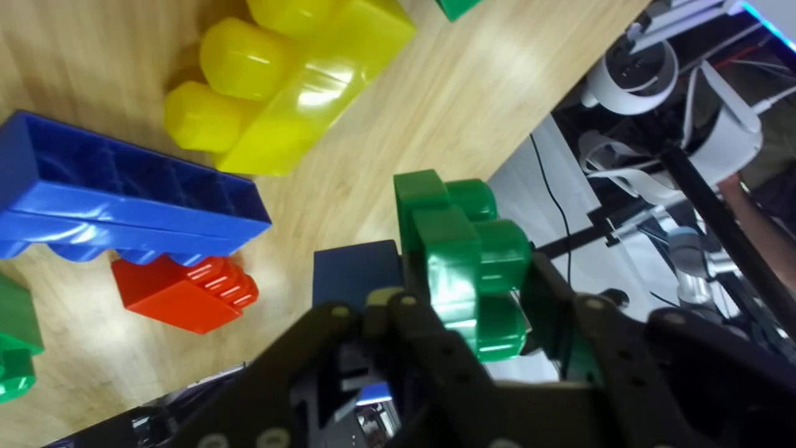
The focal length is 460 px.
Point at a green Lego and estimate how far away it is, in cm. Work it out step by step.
Location: (465, 247)
Endpoints: (404, 272), (530, 257)
Span in pixels = √((530 − 404)² + (272 − 257)²) = 127 px
True span ≈ 4.4 cm
Depth = focal length × true span / span in pixels = 460 × 4.4 / 127 = 15.9 cm
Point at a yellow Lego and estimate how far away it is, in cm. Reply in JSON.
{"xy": [288, 70], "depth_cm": 16.1}
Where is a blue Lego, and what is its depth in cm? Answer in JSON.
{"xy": [97, 195], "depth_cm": 17.3}
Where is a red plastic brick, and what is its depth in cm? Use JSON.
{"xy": [194, 297], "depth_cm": 30.7}
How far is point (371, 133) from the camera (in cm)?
28.0
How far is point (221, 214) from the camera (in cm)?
23.2
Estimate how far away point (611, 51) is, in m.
0.465
